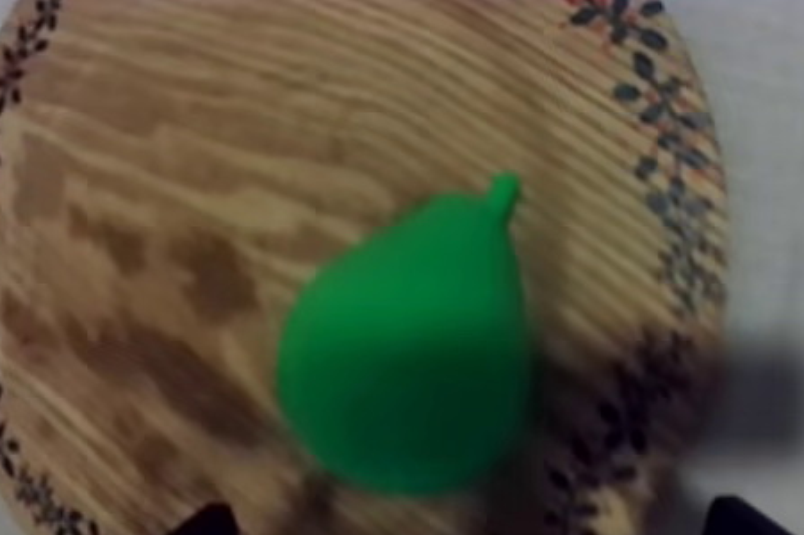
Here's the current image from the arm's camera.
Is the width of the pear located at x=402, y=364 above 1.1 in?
Yes
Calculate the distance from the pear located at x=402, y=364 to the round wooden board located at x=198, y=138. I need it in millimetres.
The actual distance between the pear located at x=402, y=364 and the round wooden board located at x=198, y=138 is close to 132 mm.
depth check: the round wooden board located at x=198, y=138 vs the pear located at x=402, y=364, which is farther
Of the round wooden board located at x=198, y=138 and the pear located at x=402, y=364, the more distant from the viewpoint is the round wooden board.
